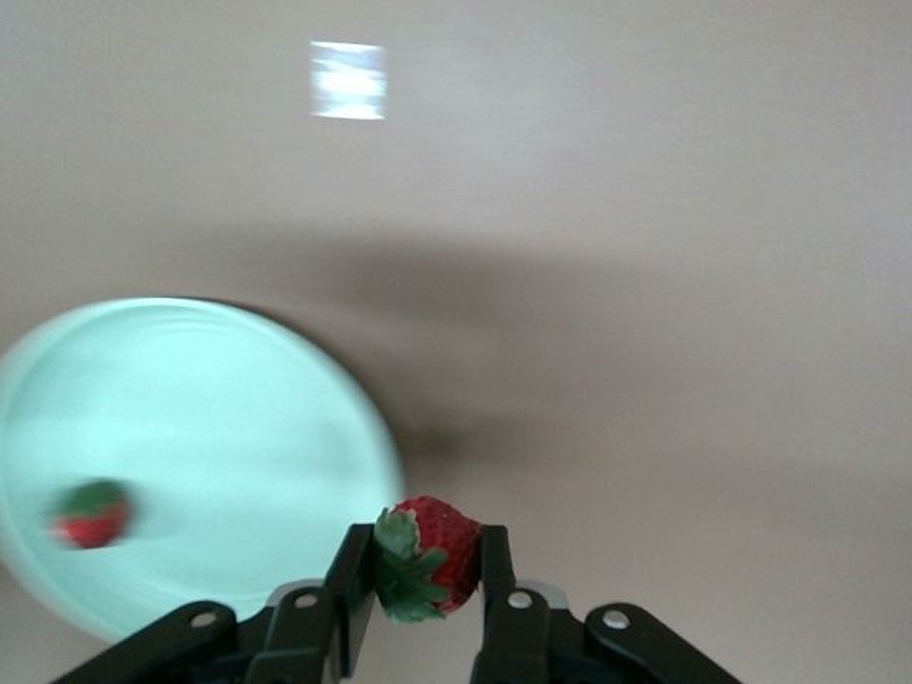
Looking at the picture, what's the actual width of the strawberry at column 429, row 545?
1.1 inches
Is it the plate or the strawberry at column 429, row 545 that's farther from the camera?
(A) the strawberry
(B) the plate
(B)
